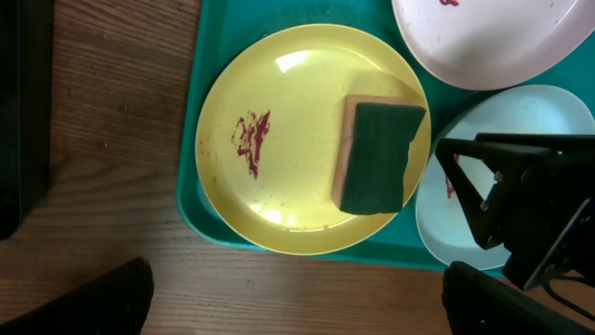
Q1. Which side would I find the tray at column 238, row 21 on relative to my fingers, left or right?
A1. left

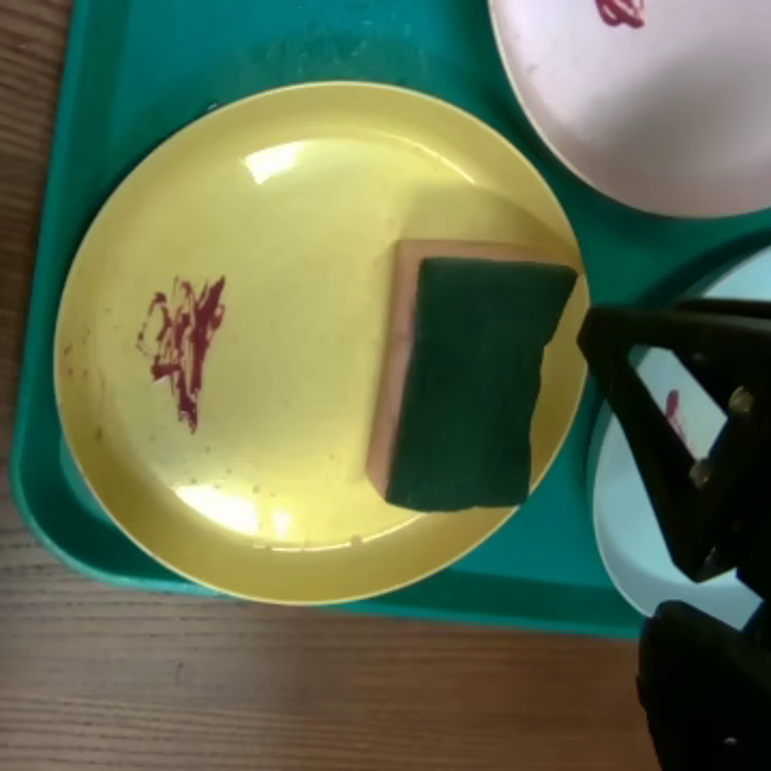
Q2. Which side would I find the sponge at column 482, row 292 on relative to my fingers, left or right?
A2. right

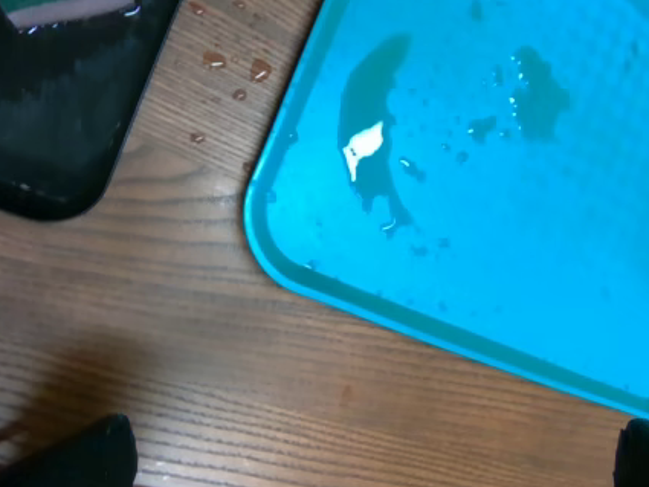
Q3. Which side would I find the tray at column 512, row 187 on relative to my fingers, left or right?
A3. right

